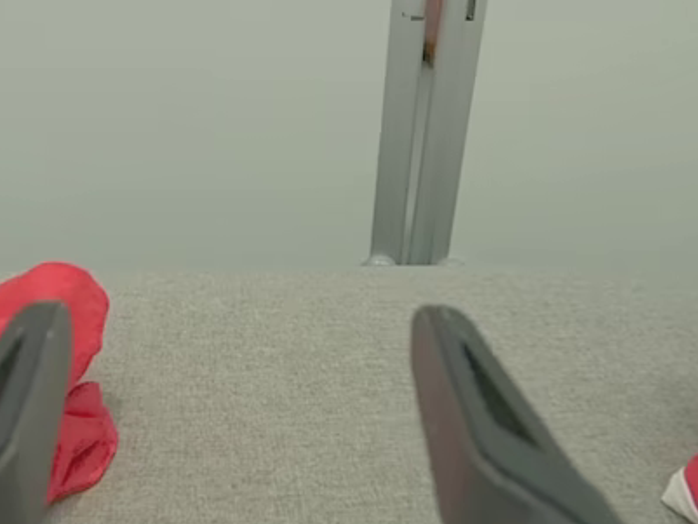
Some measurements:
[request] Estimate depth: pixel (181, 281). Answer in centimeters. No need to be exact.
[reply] 48 cm.
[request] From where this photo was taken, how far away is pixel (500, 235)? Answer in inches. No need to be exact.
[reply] 34 in.
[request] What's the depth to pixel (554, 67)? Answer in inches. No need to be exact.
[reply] 31 in.
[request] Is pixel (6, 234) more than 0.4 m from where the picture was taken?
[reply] Yes.
